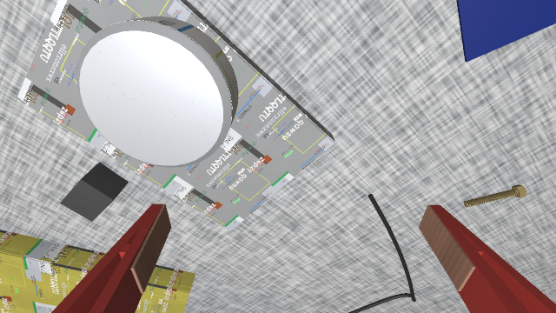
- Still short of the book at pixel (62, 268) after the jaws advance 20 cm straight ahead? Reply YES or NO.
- NO
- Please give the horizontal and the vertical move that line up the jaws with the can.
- You'd go 6.9 cm to the left and 2.5 cm up.
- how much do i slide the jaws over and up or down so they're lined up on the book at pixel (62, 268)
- Roughly 21.6 cm to the left and 16.1 cm down.
